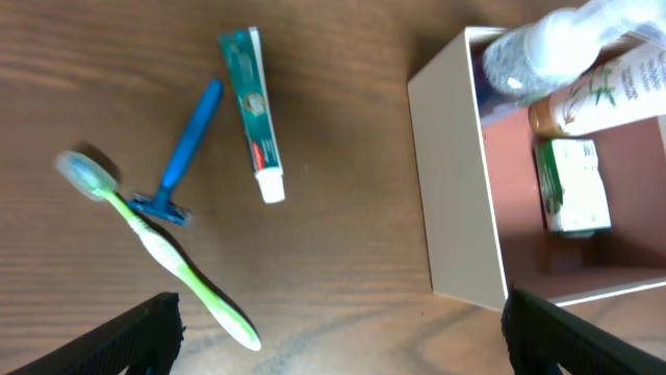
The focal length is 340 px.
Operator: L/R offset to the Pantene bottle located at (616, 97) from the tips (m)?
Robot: right by 0.221
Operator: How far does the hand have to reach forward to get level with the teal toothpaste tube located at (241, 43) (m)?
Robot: 0.228
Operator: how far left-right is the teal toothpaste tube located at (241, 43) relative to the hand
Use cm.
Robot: left by 7.6
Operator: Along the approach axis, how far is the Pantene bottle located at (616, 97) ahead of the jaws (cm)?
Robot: 19.7
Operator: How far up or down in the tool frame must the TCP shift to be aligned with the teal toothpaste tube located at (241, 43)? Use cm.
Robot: up by 5.7
